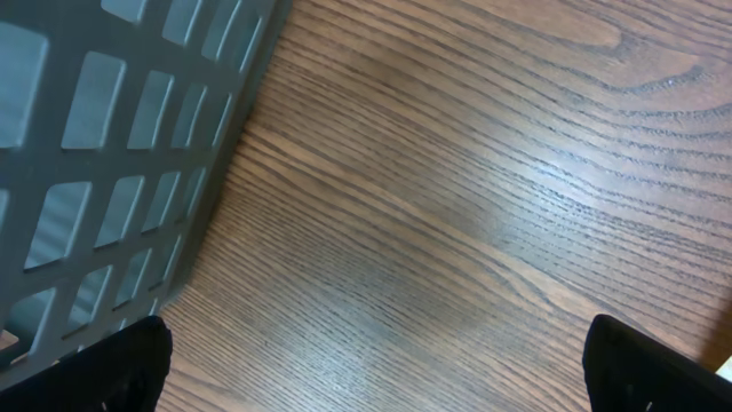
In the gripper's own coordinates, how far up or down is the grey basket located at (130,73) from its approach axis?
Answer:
58 millimetres up
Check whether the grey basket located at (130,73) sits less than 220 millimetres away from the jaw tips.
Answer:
yes
